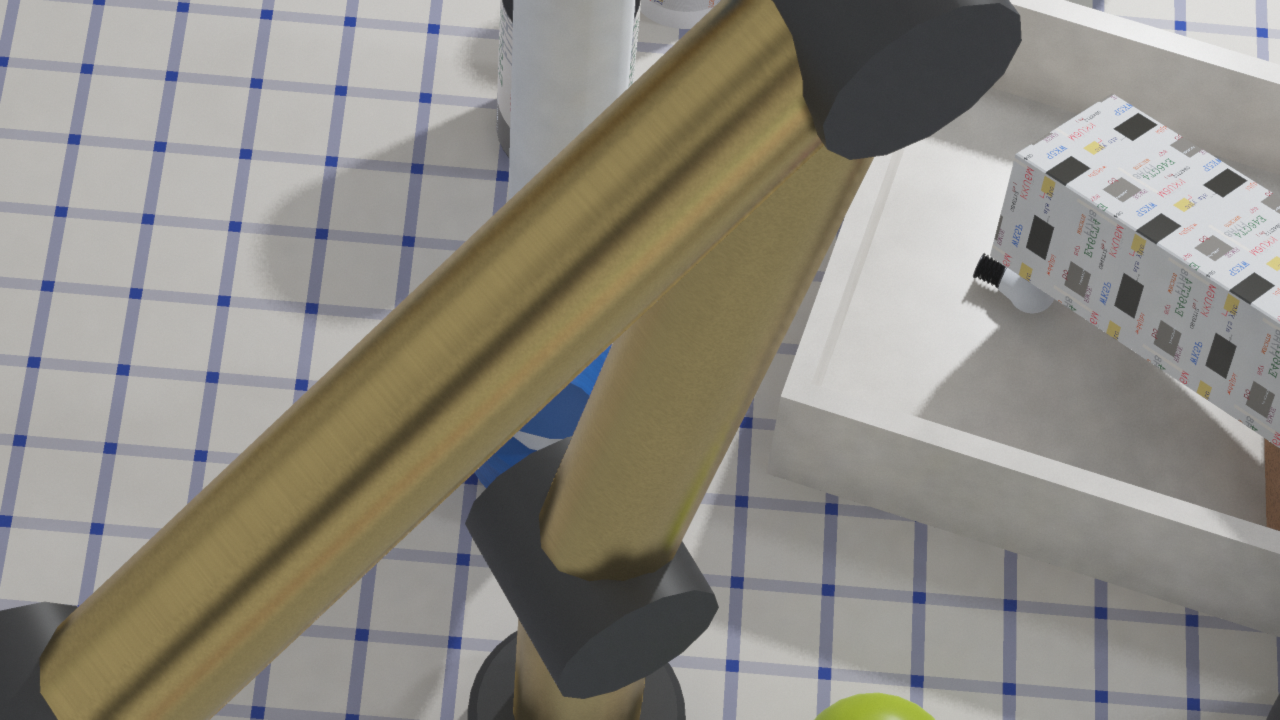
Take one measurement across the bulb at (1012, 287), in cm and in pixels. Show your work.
Actual size ≈ 4.0 cm
Edge pixels: (977, 263), (1044, 309)
Apparent size = sqrt((1044 - 977)^2 + (309 - 263)^2) = 81 px
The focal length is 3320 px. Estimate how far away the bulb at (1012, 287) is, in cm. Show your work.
Depth = focal length * actual size / apparent size = 3320 * 4.0 / 81 = 164.0 cm
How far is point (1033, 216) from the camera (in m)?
1.539
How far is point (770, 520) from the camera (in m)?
1.559
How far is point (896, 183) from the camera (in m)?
1.653
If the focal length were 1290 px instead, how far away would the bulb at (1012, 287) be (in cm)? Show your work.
Depth = focal length * actual size / apparent size = 1290 * 4.0 / 81 = 63.7 cm
